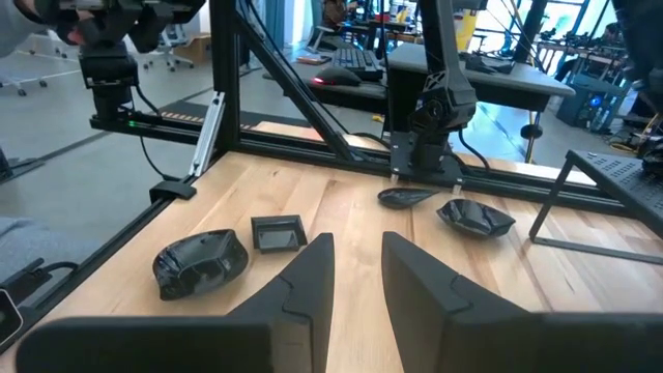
check: width of the blob plate < 20 centimetres? Yes or no?
=> yes
I'd like the distance from the camera to the blob plate. Answer in a sentence.
=> The depth is 33.8 centimetres.
